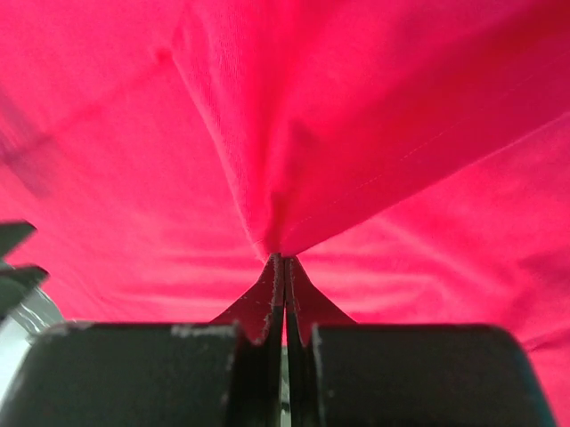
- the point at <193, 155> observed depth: 21 cm
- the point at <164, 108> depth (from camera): 20 cm
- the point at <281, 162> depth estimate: 18 cm
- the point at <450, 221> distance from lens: 17 cm
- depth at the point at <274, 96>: 17 cm
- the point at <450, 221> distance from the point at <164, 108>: 17 cm
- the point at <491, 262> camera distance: 18 cm
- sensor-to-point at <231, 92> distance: 17 cm
